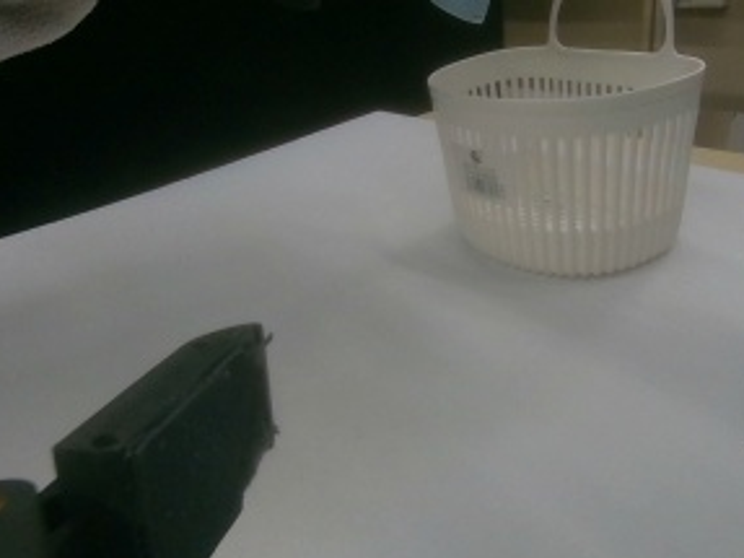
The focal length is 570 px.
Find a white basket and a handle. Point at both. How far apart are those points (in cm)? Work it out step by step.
White basket: pixel (563, 120), depth ≈ 27.2 cm
Handle: pixel (670, 48), depth ≈ 32.2 cm
Gap in the image plane ≈ 9.2 cm
Depth gap = 32.2 − 27.2 = 5.0 cm
Total distance = √(gap in the image plane² + depth gap²) = √(9.2² + 5.0²) = 10.5 cm
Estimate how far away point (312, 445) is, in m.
0.238
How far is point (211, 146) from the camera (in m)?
0.656
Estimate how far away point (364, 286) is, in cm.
34.1
